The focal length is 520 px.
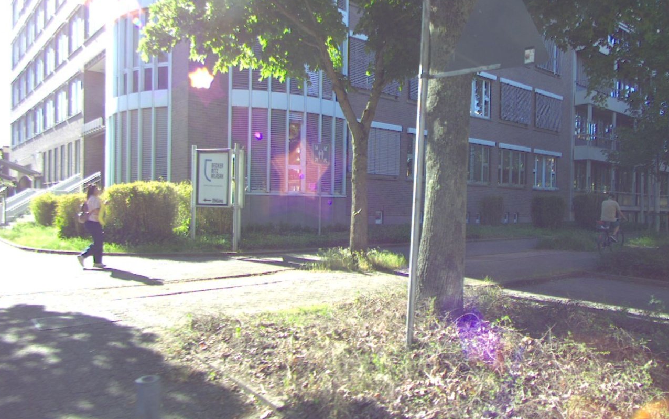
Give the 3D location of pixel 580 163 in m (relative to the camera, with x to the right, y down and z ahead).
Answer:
(16.93, -3.05, 35.51)

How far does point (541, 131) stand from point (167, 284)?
94.8ft

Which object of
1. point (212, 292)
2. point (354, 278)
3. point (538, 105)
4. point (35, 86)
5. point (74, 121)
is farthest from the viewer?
point (35, 86)

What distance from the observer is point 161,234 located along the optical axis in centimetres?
1299

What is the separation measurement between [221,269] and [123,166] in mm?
12419

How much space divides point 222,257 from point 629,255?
9.00 m

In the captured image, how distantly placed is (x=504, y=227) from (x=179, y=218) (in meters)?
14.0

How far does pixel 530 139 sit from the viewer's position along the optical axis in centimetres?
3111

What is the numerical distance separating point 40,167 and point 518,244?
34.6 meters

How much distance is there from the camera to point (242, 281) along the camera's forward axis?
857cm

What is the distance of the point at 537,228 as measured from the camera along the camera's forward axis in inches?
878

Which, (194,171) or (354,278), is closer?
(354,278)

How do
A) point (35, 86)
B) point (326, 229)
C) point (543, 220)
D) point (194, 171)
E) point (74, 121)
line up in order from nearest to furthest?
point (194, 171) → point (326, 229) → point (543, 220) → point (74, 121) → point (35, 86)

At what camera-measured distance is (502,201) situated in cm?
2546

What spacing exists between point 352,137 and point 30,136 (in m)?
30.6

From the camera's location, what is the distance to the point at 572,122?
34.3 m

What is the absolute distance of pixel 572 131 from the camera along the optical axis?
34.3m

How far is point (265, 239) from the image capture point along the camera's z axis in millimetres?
13305

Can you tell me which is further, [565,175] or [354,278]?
[565,175]

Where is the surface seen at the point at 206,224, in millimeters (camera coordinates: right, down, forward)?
(-3463, 406, 14249)

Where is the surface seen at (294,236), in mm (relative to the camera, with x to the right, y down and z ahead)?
(-1085, 718, 14328)

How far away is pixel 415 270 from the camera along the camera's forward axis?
4110mm

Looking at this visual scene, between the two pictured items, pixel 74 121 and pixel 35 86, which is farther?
pixel 35 86
